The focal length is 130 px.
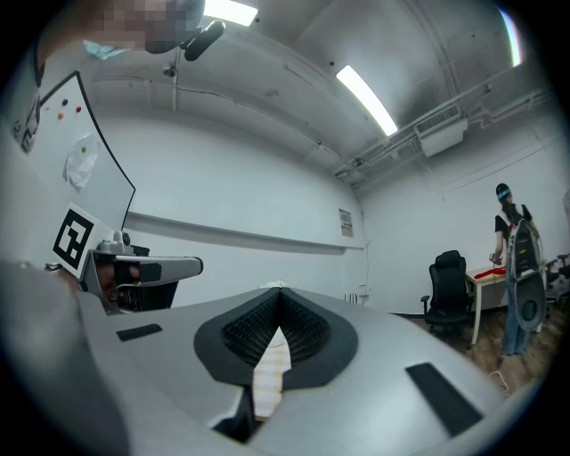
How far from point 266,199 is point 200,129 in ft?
4.37

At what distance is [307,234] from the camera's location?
6.170 ft

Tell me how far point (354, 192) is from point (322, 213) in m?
1.51

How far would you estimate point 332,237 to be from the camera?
2.16 meters

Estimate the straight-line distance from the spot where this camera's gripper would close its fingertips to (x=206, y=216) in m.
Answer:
1.39

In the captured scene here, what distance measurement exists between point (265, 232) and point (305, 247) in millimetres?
721

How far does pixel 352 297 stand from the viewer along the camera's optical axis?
2.12 m

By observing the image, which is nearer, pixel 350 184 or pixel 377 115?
pixel 377 115

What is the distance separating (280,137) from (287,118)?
0.32 m

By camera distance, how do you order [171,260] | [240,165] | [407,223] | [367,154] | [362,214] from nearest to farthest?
[171,260], [240,165], [407,223], [367,154], [362,214]

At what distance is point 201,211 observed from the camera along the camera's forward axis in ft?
4.05

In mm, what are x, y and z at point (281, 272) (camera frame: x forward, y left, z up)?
(1681, 48, -633)

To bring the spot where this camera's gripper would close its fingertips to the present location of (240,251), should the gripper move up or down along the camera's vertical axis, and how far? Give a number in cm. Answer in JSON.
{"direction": "down", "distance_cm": 26.4}

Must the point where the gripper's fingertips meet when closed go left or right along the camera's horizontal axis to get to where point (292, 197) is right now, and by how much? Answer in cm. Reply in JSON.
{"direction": "right", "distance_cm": 10.8}

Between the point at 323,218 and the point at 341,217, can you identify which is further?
the point at 341,217

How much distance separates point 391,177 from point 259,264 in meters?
3.04

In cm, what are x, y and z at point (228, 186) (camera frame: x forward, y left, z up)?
(145.4, 65.5, 42.8)

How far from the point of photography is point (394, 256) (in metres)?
2.12

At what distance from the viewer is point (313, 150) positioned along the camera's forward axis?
6.713 feet

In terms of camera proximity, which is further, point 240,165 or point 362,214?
point 362,214

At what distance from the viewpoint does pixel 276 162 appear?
6.385 ft

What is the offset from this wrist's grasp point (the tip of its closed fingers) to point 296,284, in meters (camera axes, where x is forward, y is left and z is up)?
(1.632, -0.150, -0.771)

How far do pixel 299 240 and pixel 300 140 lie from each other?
1617 mm

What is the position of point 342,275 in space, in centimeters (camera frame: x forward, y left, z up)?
(225.1, -102.8, -93.7)

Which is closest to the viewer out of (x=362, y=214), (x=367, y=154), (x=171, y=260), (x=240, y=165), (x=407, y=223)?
(x=171, y=260)

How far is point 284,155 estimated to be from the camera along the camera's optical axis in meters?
2.09

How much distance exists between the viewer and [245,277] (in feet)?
4.68
